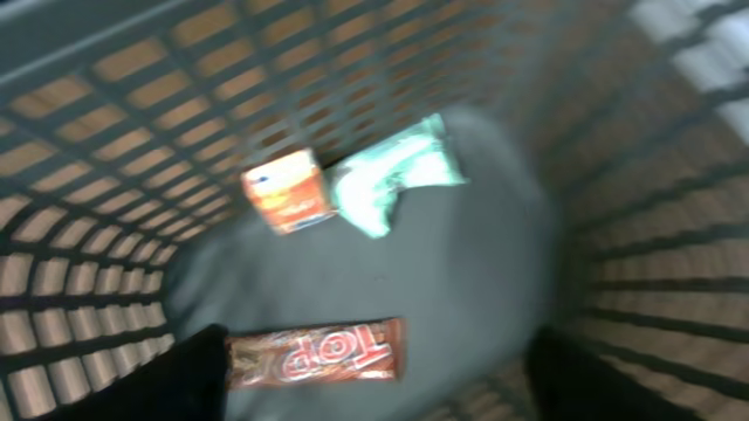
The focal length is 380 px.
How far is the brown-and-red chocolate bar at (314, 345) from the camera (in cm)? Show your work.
Real size ≈ 4.6 cm
Endpoints: (313, 325), (317, 382)
Size in pixels = √((317 - 313)² + (382 - 325)²) = 57 px
Depth = focal length · real size / size in pixels = 380 · 4.6 / 57 = 30.7 cm
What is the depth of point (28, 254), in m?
0.219
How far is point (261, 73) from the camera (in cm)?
21.3
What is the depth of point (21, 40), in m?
0.142
